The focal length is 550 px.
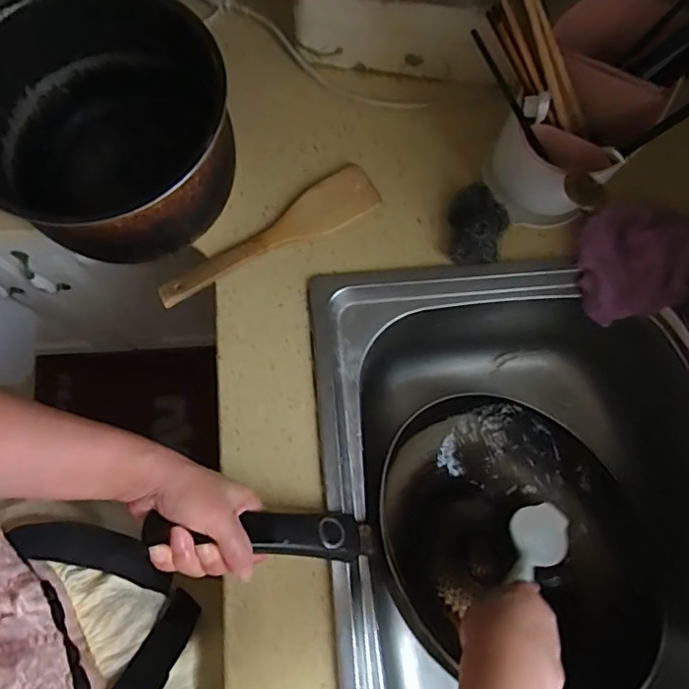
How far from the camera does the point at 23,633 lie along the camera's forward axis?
0.269 metres

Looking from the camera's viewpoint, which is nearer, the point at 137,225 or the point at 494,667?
the point at 494,667

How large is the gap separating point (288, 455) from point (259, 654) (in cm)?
17.1

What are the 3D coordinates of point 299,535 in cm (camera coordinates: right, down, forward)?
(-3.6, 15.3, 43.9)

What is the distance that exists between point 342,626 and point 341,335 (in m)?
0.267

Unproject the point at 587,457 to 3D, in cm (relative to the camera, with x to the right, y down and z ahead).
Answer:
(28.8, 13.4, 64.9)

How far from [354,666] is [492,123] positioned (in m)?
0.547

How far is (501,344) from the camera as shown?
0.683 meters

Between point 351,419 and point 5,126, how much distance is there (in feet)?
1.432

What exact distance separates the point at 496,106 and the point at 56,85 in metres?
0.453

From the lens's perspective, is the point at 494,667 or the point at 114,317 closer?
the point at 494,667

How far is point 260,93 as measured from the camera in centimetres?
58.0

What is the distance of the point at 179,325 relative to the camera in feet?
3.482

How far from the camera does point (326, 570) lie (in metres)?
0.496

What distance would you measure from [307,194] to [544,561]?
458 mm

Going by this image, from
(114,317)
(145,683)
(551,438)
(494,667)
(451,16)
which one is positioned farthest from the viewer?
(114,317)

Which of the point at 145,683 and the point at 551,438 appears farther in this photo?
the point at 551,438

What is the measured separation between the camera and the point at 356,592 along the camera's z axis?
516mm

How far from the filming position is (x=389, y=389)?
67.3 cm

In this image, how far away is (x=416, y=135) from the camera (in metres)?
0.598

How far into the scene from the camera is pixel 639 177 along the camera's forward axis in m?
0.608

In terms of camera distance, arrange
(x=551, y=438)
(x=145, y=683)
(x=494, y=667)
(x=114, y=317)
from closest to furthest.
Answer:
(x=494, y=667)
(x=145, y=683)
(x=551, y=438)
(x=114, y=317)

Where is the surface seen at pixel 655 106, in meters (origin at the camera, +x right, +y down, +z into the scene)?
(0.254, -0.194, 0.447)
